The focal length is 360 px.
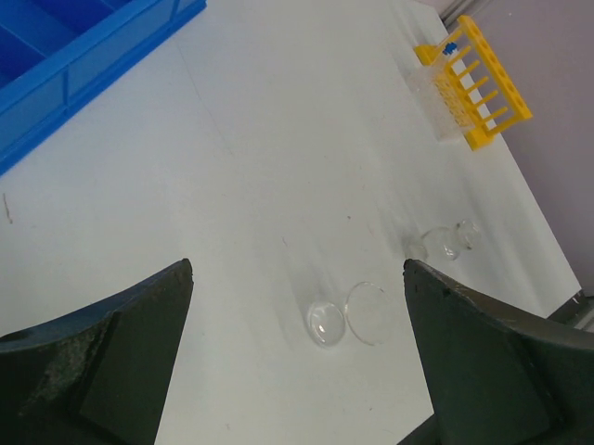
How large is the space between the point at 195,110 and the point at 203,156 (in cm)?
5.6

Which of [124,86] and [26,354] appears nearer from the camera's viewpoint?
[26,354]

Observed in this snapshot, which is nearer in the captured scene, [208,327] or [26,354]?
[26,354]

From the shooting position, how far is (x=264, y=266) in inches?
14.45

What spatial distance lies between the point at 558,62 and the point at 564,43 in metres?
0.036

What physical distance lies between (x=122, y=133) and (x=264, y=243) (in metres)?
0.173

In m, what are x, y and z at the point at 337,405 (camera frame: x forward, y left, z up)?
(0.352, -0.036, -0.176)

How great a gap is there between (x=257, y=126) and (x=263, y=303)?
0.209 meters

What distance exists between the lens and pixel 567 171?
76.2 centimetres

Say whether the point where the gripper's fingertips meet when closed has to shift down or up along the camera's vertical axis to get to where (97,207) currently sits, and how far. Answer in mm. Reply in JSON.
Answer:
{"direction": "up", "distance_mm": 33}

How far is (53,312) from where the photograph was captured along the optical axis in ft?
0.861

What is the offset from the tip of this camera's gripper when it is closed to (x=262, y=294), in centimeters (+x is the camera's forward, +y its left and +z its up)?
(20.4, 3.5, -5.0)

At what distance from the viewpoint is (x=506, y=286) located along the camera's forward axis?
58.1 cm

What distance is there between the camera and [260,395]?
0.317 m

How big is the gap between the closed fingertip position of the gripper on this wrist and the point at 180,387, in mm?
201

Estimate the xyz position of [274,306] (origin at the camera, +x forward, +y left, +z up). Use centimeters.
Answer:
(35.6, 2.5, -8.0)

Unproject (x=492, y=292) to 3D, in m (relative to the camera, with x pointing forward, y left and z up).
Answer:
(0.554, -0.296, -0.103)

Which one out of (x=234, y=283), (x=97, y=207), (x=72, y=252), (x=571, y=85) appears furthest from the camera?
(x=571, y=85)

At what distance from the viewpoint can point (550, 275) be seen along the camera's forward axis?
2.203 feet

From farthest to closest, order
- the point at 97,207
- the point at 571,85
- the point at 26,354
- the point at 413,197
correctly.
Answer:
1. the point at 571,85
2. the point at 413,197
3. the point at 97,207
4. the point at 26,354

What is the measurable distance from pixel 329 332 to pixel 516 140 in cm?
71.5

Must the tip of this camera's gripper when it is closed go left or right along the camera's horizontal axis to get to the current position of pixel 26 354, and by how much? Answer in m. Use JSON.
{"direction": "left", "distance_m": 0.044}

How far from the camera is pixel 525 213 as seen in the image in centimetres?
70.8

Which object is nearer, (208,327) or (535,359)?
(535,359)

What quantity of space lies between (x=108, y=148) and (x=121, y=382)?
0.958 ft

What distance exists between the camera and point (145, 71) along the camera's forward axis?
37.8 cm

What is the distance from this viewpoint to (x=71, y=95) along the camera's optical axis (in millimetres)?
301
